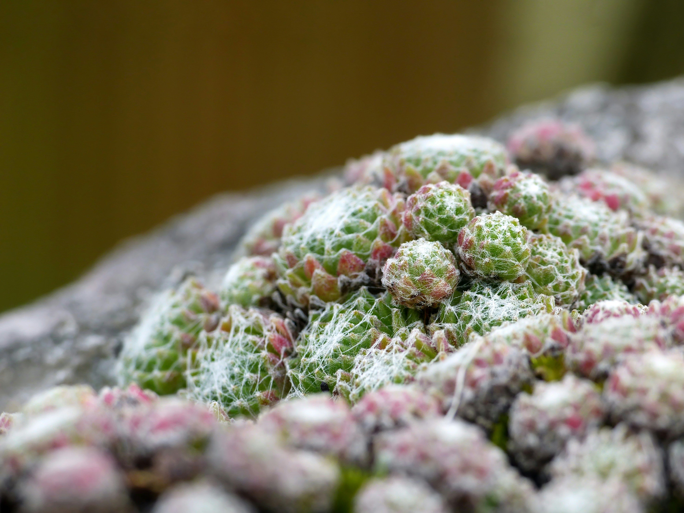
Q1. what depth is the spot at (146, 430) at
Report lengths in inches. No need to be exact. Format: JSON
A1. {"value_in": 5}

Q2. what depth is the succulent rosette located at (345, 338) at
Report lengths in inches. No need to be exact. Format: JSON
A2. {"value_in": 7}

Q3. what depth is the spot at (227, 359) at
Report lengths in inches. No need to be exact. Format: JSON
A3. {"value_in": 7}

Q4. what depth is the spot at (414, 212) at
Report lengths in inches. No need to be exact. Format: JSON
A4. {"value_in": 7}

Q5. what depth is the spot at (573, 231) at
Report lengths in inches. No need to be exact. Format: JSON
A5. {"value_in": 7}

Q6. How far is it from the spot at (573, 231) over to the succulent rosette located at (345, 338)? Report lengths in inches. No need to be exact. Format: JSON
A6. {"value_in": 2}

